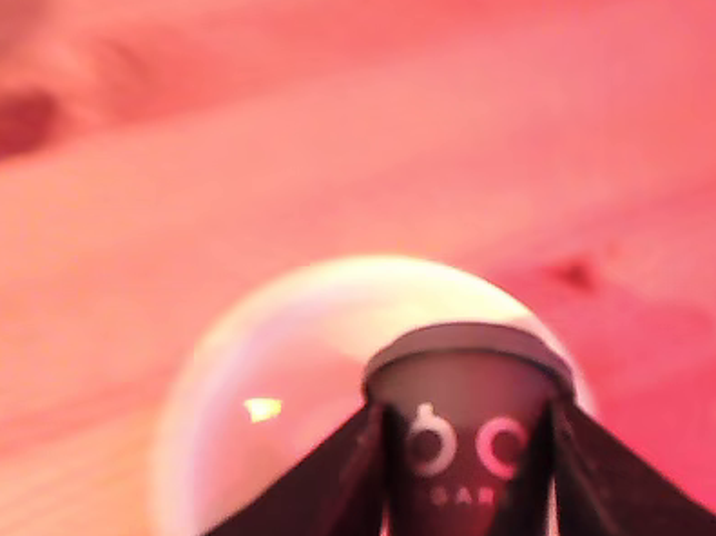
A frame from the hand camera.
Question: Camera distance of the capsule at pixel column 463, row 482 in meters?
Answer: Around 0.112 m.

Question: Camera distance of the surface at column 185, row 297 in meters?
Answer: Around 0.249 m.

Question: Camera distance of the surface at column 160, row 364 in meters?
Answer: Around 0.241 m.

